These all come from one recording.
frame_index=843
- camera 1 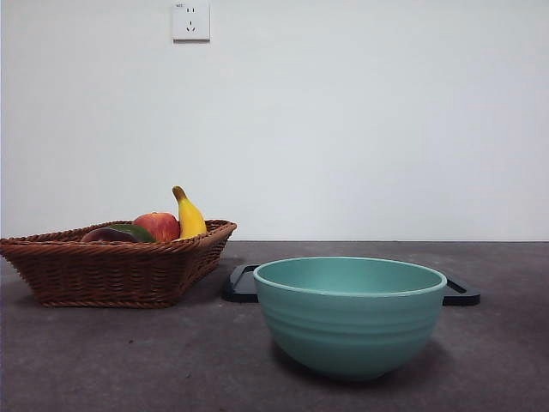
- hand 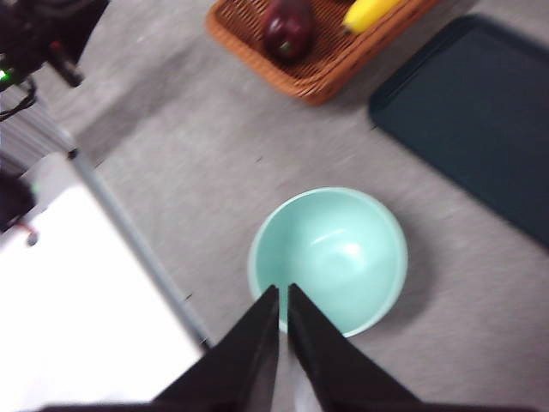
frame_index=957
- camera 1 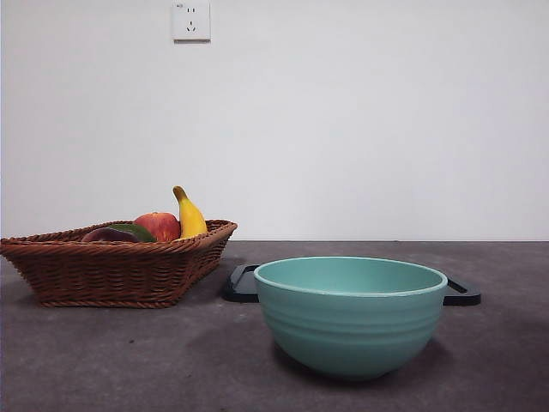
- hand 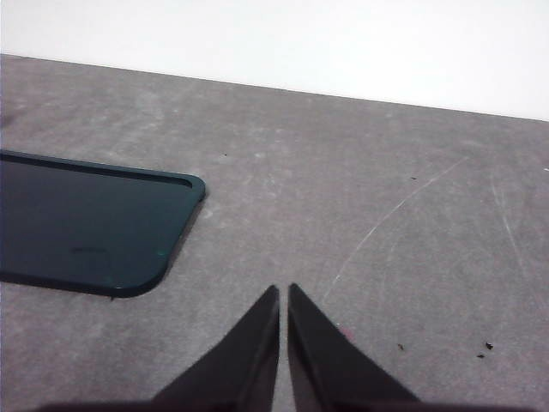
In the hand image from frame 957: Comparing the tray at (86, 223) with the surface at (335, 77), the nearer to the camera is the tray at (86, 223).
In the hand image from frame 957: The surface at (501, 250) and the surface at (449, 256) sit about 6 centimeters from each other.
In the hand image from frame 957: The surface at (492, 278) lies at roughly 32 centimeters from the camera.
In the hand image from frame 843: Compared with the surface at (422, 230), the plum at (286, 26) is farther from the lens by 6 centimeters.
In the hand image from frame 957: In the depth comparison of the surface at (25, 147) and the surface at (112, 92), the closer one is the surface at (25, 147).
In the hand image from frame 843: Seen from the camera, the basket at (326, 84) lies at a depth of 36 centimeters.
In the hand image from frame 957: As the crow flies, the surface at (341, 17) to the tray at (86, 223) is 50 centimeters.
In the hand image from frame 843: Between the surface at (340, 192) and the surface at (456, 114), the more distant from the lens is the surface at (456, 114).
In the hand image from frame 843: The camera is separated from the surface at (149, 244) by 41 centimeters.
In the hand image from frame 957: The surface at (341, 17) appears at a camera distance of 62 centimeters.
